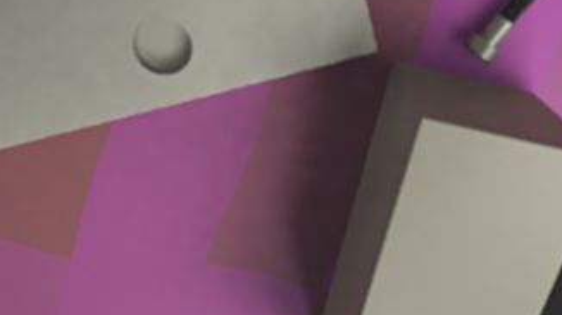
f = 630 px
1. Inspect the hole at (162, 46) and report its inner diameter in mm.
15
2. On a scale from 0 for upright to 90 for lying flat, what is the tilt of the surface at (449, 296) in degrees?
90
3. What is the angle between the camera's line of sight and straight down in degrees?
22
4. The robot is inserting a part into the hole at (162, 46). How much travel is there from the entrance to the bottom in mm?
4
